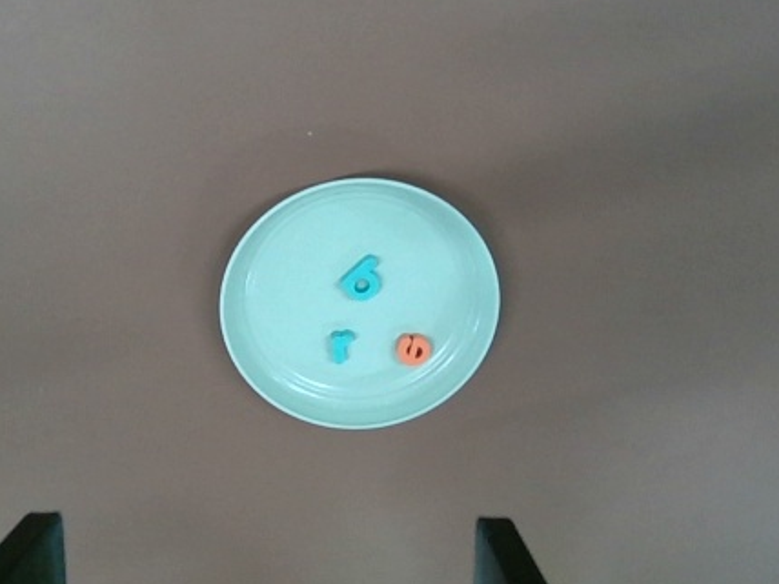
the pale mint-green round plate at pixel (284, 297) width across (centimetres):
20
